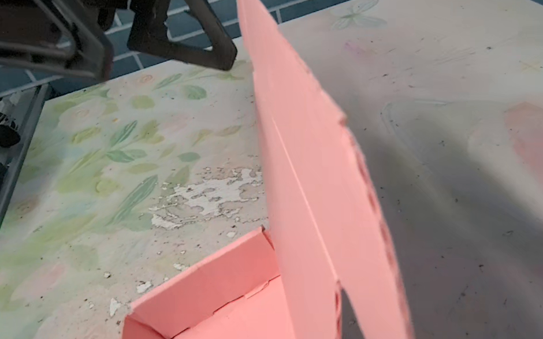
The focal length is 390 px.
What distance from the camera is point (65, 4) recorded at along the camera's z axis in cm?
16.0

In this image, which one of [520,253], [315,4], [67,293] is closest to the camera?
[520,253]

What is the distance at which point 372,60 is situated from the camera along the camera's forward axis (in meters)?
0.505

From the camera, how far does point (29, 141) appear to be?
1.871ft

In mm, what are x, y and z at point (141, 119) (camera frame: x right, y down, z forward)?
(-161, -60, 539)

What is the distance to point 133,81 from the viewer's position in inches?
24.66

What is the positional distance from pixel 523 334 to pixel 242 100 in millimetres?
390

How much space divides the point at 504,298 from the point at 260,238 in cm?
16.9

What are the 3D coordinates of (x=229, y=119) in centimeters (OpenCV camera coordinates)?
(-4.6, -5.6, 48.7)

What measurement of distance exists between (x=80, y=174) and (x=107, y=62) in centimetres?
35.2

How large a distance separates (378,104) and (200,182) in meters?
0.209

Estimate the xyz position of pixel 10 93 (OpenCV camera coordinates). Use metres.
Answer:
(-0.404, -0.112, 0.697)

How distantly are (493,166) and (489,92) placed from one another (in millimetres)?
113

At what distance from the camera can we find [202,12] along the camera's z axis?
241 millimetres

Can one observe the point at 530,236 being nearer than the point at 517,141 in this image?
Yes

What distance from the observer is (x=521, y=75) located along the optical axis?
1.316ft

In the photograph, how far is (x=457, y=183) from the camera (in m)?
0.321

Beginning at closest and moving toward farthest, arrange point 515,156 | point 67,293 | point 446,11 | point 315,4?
point 515,156
point 67,293
point 446,11
point 315,4

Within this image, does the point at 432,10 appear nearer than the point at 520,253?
No

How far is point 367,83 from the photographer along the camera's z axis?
1.537ft

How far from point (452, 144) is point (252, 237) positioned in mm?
217

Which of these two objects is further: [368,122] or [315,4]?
[315,4]

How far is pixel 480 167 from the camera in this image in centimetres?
32.6
